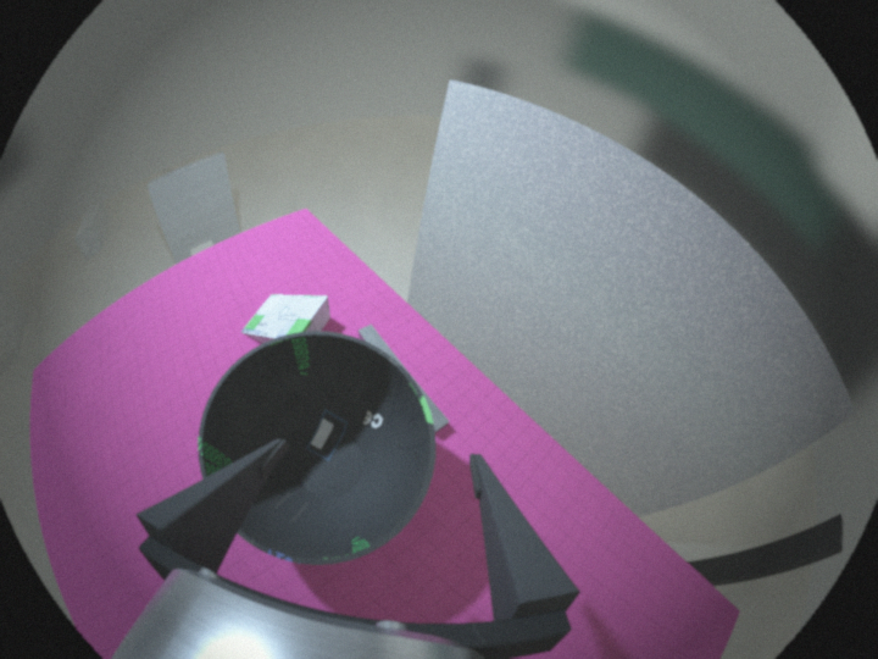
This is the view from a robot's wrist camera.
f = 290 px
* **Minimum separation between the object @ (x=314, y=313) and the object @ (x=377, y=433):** 39 millimetres
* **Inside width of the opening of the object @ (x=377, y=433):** 154 millimetres
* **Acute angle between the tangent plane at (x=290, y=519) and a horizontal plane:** 50°
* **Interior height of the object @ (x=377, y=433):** 84 millimetres
